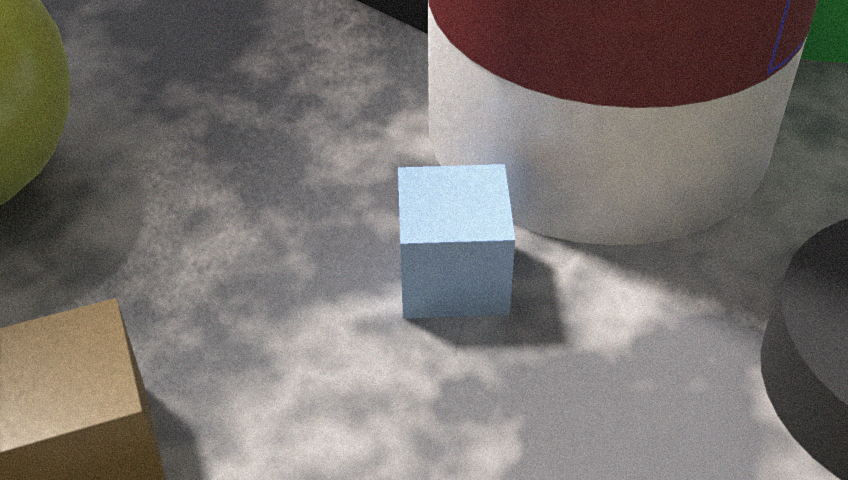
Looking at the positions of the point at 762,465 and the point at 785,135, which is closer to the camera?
the point at 762,465

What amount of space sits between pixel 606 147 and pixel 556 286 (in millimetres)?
33

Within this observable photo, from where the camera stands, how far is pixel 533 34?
0.693 ft

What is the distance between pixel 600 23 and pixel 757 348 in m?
0.077

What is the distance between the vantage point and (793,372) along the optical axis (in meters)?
0.201

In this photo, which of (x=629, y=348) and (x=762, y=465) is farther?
(x=629, y=348)

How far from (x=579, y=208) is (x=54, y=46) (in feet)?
0.404

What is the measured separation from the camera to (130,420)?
0.590 ft

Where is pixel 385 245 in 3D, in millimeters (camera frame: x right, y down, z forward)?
(-9, 1, 245)

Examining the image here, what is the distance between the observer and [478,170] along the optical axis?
0.749 ft

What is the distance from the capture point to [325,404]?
213 mm

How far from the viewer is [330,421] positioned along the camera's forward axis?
21.1 cm

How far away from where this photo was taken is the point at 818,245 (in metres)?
0.218

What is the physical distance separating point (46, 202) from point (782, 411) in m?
0.174

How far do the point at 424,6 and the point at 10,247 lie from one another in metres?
0.129

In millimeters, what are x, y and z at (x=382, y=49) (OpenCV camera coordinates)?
(-12, -54, 300)

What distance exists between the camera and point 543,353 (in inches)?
8.76

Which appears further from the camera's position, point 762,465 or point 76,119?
point 76,119

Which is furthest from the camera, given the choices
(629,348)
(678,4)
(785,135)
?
(785,135)

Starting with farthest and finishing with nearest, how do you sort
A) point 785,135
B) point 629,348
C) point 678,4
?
point 785,135 > point 629,348 > point 678,4

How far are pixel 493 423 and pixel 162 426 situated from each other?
0.066 m

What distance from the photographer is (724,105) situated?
0.221 metres

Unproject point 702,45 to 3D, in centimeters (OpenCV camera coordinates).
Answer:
(5.4, -3.8, 20.7)
